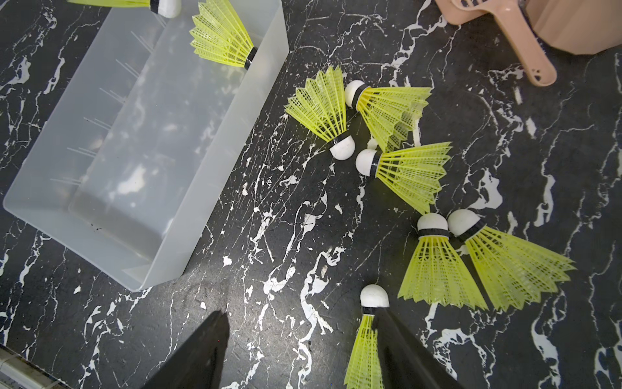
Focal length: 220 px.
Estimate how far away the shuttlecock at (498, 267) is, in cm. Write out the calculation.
Real span ≈ 5.1 cm
Edge pixels: (487, 292), (514, 236)
Span in pixels = √((514 - 487)² + (292 - 236)²) = 62 px
Distance from the camera = focal length · real span / span in pixels = 220 · 5.1 / 62 = 18.1 cm
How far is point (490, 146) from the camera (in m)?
0.233
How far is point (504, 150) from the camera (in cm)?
23.1
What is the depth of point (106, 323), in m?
0.247
